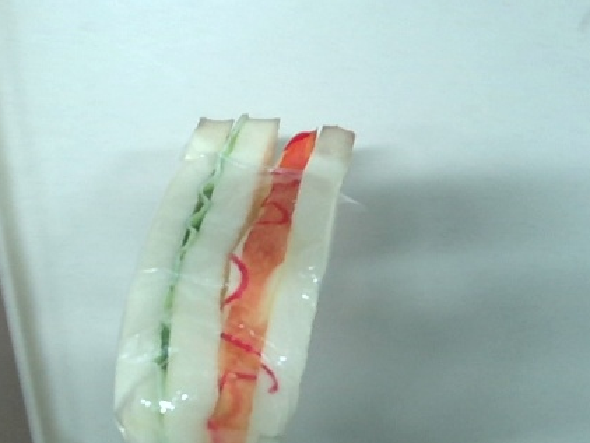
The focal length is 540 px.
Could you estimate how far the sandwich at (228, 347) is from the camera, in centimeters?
Roughly 11.8 cm from the viewpoint.
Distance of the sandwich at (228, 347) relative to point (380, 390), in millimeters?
~154 mm
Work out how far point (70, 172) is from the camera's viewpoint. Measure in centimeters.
Depth: 22.9 cm.
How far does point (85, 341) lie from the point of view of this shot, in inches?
Roughly 9.7 in from the viewpoint.
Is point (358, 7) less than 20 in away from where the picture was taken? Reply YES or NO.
YES
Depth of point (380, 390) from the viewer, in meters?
Point (380, 390) sits about 0.252 m away.
